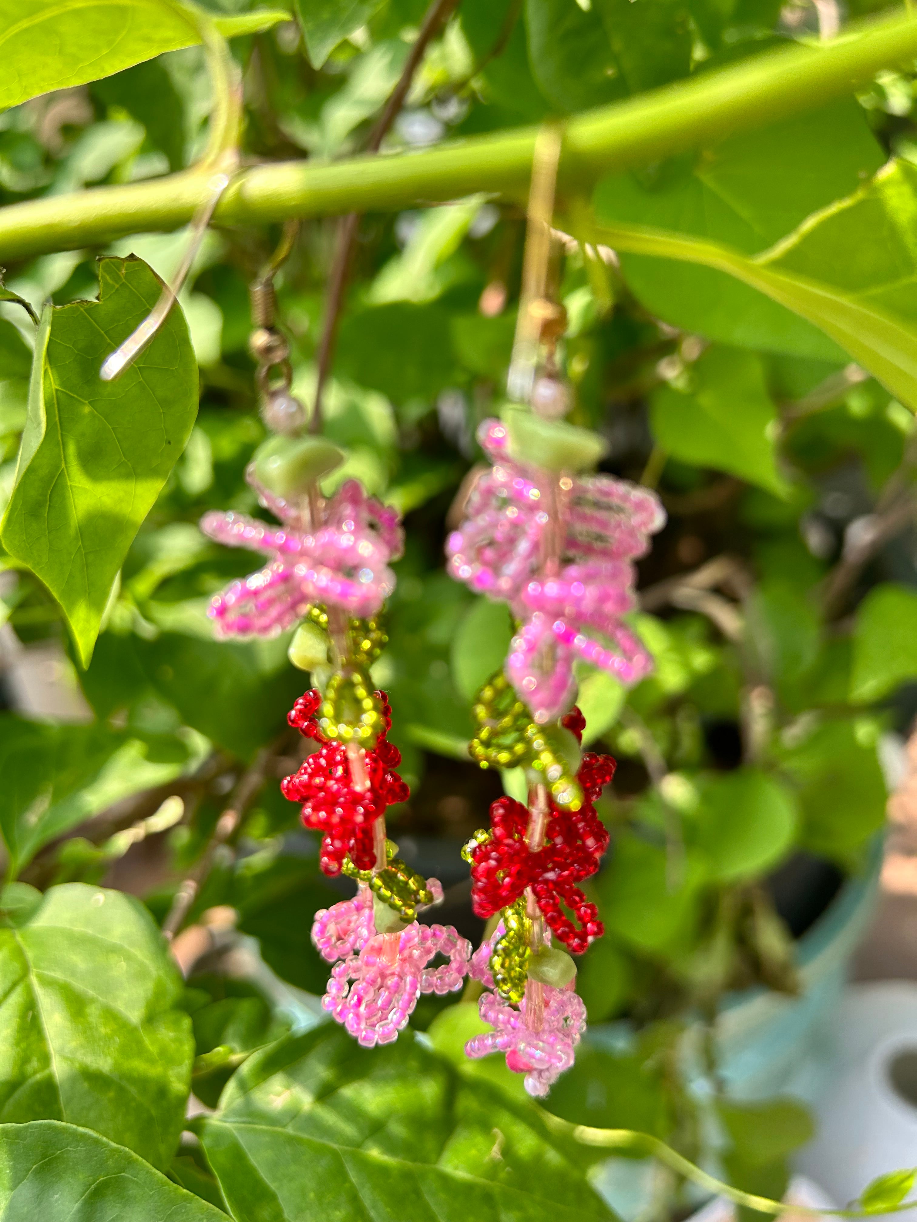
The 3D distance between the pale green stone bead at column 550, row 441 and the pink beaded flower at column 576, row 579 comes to 0.5 inches.
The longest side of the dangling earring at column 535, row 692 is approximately 3.4 inches.
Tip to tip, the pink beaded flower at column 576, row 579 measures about 1.0 inches.
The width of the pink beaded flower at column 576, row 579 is 0.7 inches.
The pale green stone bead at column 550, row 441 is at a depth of 4.9 inches.
